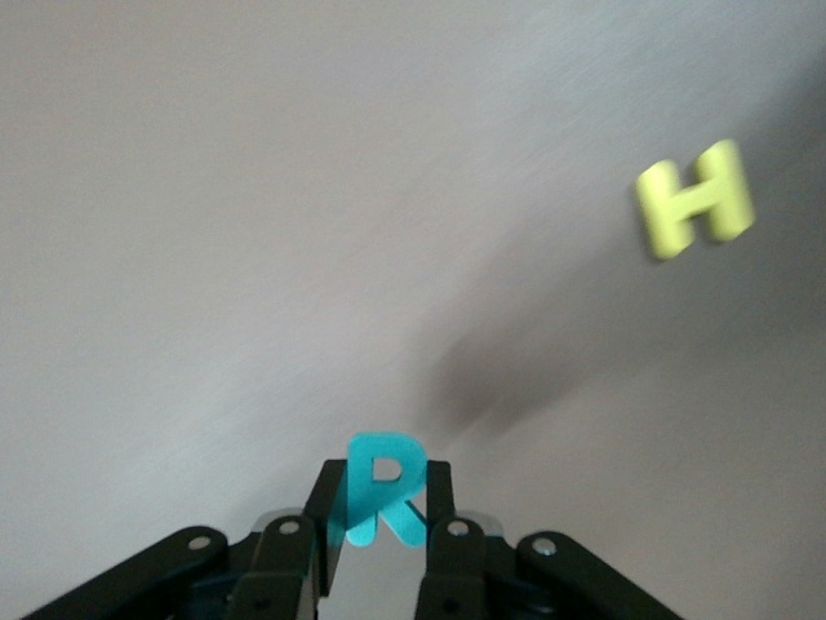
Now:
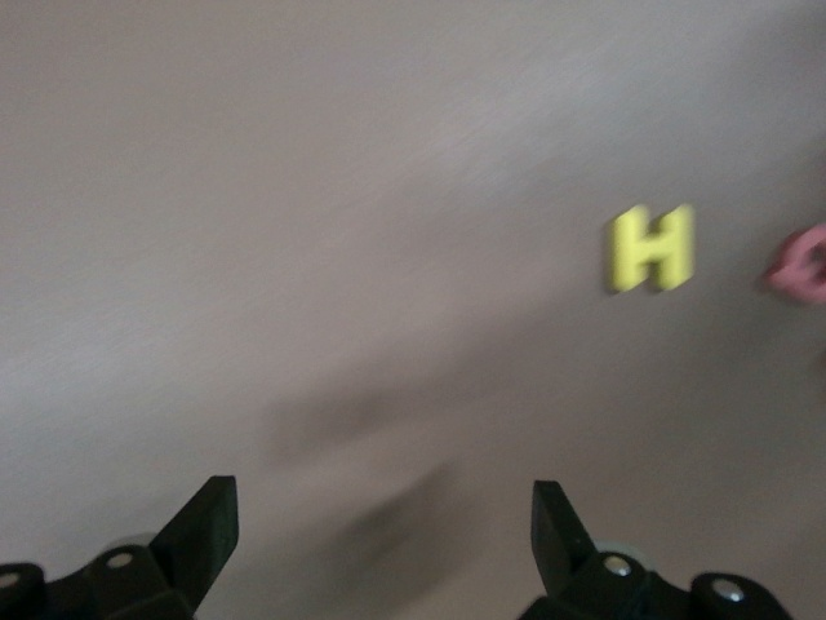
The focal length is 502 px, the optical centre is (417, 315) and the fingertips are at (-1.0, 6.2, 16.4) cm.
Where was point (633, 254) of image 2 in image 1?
[671, 213]
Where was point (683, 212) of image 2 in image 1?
[721, 150]
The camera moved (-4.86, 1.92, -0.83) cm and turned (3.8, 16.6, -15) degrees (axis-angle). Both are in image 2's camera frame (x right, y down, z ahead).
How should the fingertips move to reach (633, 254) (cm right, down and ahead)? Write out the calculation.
In image 1: (671, 213)
Lens distortion: small
Corrected for the turn = (671, 213) rotated by (-3.8, -16.6, 15) degrees = (519, 299)
Disparity in x = 519 − 633 = -114 px
Pixels from centre = 519 − 417 = 102 px
Depth = (focal length × move right − pixels from centre × move ahead) ÷ disparity = (502 × (-4.86) − 102 × (-0.83)) ÷ (-114) = (-2439.72 − (-84.66)) ÷ (-114) = -2355.06 ÷ (-114) = 20.7 cm
Right of the camera = (x − centre x) × depth ÷ focal length = (633 − 417) × 20.7 ÷ 502 = 8.9 cm
Down from the camera = (y − centre y) × depth ÷ focal length = (254 − 315) × 20.7 ÷ 502 = -2.5 cm
Offset = (right, down, depth) − fingertips = (8.9, -2.5, 20.7) − (-1.0, 6.2, 16.4) = (9.9, -8.7, 4.3) cm
Between the fingers? no
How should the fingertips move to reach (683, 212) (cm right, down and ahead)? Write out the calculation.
In image 1: (721, 150)
Lens distortion: small
Corrected for the turn = (721, 150) rotated by (-3.8, -16.6, 15) degrees = (569, 259)
Disparity in x = 569 − 683 = -114 px
Pixels from centre = 569 − 417 = 152 px
Depth = (focal length × move right − pixels from centre × move ahead) ÷ disparity = (502 × (-4.86) − 152 × (-0.83)) ÷ (-114) = (-2439.72 − (-126.16)) ÷ (-114) = -2313.56 ÷ (-114) = 20.3 cm
Right of the camera = (x − centre x) × depth ÷ focal length = (683 − 417) × 20.3 ÷ 502 = 10.8 cm
Down from the camera = (y − centre y) × depth ÷ focal length = (212 − 315) × 20.3 ÷ 502 = -4.2 cm
Offset = (right, down, depth) − fingertips = (10.8, -4.2, 20.3) − (-1.0, 6.2, 16.4) = (11.8, -10.4, 3.9) cm
Between the fingers? no
